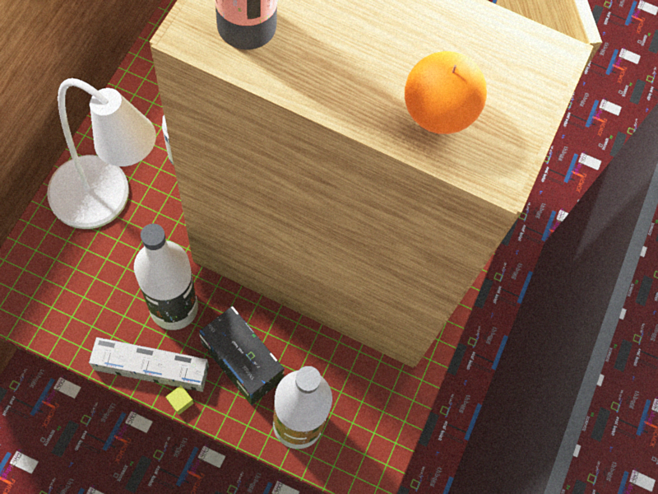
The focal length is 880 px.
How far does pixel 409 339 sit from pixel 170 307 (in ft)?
1.15

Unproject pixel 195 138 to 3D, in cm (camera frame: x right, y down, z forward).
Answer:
(-15.3, -12.4, 101.0)

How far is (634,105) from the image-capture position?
237.3 centimetres

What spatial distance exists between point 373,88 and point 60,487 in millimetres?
1386

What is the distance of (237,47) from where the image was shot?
0.87 metres

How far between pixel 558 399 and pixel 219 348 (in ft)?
1.69

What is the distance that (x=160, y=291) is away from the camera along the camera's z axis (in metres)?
1.21

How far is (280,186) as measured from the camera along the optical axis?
1.02 meters

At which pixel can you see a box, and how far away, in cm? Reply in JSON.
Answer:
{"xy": [242, 355], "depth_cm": 129.8}

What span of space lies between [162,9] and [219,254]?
0.53 m

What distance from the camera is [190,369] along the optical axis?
1315mm

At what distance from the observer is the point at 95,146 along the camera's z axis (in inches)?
46.44

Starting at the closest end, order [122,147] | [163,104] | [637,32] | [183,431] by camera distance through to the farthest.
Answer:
[163,104]
[122,147]
[183,431]
[637,32]

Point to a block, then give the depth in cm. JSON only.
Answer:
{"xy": [179, 399], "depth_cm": 131.5}

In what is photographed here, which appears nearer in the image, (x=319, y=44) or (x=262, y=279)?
(x=319, y=44)

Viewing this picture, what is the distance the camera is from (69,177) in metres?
1.45

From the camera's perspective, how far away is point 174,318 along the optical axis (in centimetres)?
132.8

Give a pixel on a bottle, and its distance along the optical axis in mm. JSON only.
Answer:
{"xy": [165, 280], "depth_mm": 1196}

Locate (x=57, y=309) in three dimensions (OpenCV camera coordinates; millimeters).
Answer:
(-426, 97, 1381)

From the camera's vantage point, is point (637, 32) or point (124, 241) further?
point (637, 32)
